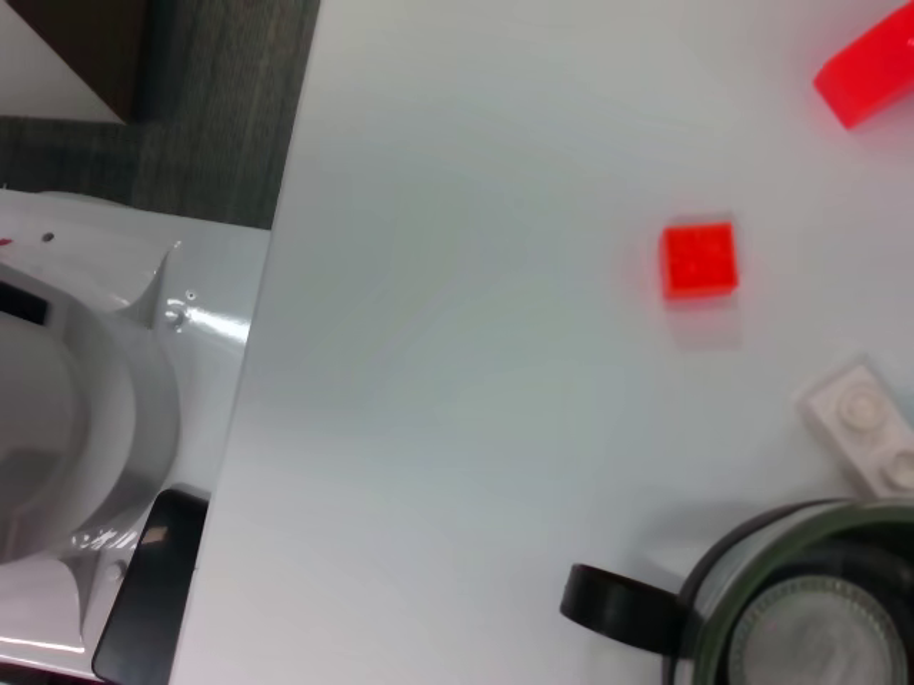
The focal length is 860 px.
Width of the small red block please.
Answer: Around 1.8 cm across.
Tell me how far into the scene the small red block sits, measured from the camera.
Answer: Depth: 20.9 cm.
